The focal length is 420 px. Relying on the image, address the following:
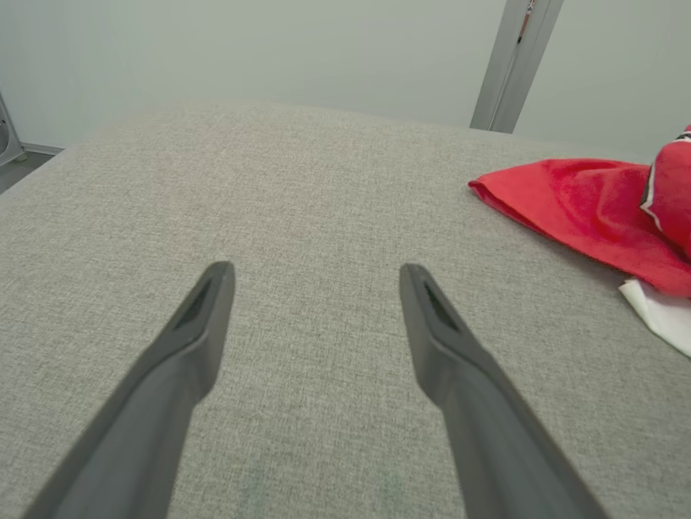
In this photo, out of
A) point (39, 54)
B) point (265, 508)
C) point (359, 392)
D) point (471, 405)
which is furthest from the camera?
point (39, 54)

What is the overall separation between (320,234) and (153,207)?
113 millimetres

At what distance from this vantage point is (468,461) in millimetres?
72

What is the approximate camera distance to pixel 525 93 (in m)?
0.681

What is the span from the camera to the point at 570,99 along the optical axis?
0.678m

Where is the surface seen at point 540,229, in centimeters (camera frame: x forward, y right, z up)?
(26.2, 11.8, 1.9)

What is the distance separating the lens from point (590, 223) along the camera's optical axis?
0.892 ft

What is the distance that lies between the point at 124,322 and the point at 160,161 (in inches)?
6.44

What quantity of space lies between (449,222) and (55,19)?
0.832 metres

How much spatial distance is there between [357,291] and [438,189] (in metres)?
0.121

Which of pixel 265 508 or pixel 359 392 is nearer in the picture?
pixel 265 508

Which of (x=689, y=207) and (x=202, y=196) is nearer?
(x=689, y=207)

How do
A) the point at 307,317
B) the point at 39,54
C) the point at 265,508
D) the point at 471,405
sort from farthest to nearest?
the point at 39,54, the point at 307,317, the point at 265,508, the point at 471,405

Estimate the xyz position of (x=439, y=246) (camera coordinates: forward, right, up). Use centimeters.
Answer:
(25.1, 5.5, 0.8)

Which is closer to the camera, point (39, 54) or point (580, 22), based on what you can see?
point (580, 22)

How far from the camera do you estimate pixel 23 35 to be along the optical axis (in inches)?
27.82

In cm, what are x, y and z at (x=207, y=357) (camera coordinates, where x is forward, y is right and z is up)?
(8.1, -2.8, -2.0)

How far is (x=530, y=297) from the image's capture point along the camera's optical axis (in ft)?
0.747

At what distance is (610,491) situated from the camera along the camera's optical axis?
162mm

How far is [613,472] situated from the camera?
0.167 m

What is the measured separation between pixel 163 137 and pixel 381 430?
30.3 centimetres

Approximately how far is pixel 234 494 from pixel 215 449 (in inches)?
0.72

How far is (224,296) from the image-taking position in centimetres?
9.3
